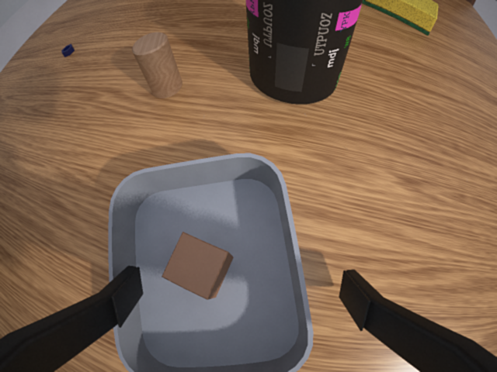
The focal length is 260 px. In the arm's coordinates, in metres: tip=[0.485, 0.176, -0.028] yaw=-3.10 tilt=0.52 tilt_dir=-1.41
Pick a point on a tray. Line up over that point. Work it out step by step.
Tray: at (250, 284)
Going straight down, the gripper lands at: (242, 287)
Error right in the picture ≈ 0.004 m
Error up in the picture ≈ 0.002 m
Picture right, in the arm's axes = (cos(yaw), sin(yaw)) = (cos(-3.10), sin(-3.10)) = (-0.999, -0.042)
Picture up, in the arm's axes = (-sin(yaw), cos(yaw)) = (0.042, -0.999)
Move = error right · picture right + error up · picture up = 0.004 · (-0.999, -0.042) + 0.002 · (0.042, -0.999) = (-0.004, -0.002) m
New position = tip + move = (0.485, 0.176) + (-0.004, -0.002) = (0.481, 0.174) m
Length of the move = √((-0.004)² + (-0.002)²) = 0.004 m
Already lined up (within 0.02 m)? 0.004 < 0.02, so yes
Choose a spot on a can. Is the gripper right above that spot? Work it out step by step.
Can: at (299, 46)
Going straight down, the gripper lands at: (242, 287)
Error right in the picture ≈ 0.033 m
Error up in the picture ≈ 0.127 m
Picture right, in the arm's axes = (cos(yaw), sin(yaw)) = (cos(-3.10), sin(-3.10)) = (-0.999, -0.042)
Picture up, in the arm's axes = (-sin(yaw), cos(yaw)) = (0.042, -0.999)
Move = error right · picture right + error up · picture up = 0.033 · (-0.999, -0.042) + 0.127 · (0.042, -0.999) = (-0.028, -0.128) m
New position = tip + move = (0.485, 0.176) + (-0.028, -0.128) = (0.457, 0.048) m
Length of the move = √((-0.028)² + (-0.128)²) = 0.131 m
Lined up (within 0.02 m)? 0.131 ≥ 0.02, so no
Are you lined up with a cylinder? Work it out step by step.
Cylinder: at (158, 64)
Going straight down, the gripper lands at: (242, 287)
Error right in the picture ≈ -0.062 m
Error up in the picture ≈ 0.143 m
Picture right, in the arm's axes = (cos(yaw), sin(yaw)) = (cos(-3.10), sin(-3.10)) = (-0.999, -0.042)
Picture up, in the arm's axes = (-sin(yaw), cos(yaw)) = (0.042, -0.999)
Move = error right · picture right + error up · picture up = -0.062 · (-0.999, -0.042) + 0.143 · (0.042, -0.999) = (0.068, -0.140) m
New position = tip + move = (0.485, 0.176) + (0.068, -0.140) = (0.553, 0.036) m
Length of the move = √(0.068² + (-0.140)²) = 0.156 m
Lined up (within 0.02 m)? 0.156 ≥ 0.02, so no
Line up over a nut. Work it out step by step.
Nut: at (67, 50)
Going straight down, the gripper lands at: (242, 287)
Error right in the picture ≈ -0.229 m
Error up in the picture ≈ 0.247 m
Picture right, in the arm's axes = (cos(yaw), sin(yaw)) = (cos(-3.10), sin(-3.10)) = (-0.999, -0.042)
Picture up, in the arm's axes = (-sin(yaw), cos(yaw)) = (0.042, -0.999)
Move = error right · picture right + error up · picture up = -0.229 · (-0.999, -0.042) + 0.247 · (0.042, -0.999) = (0.239, -0.237) m
New position = tip + move = (0.485, 0.176) + (0.239, -0.237) = (0.724, -0.061) m
Length of the move = √(0.239² + (-0.237)²) = 0.337 m
Already lined up (within 0.02 m)? 0.337 ≥ 0.02, so no
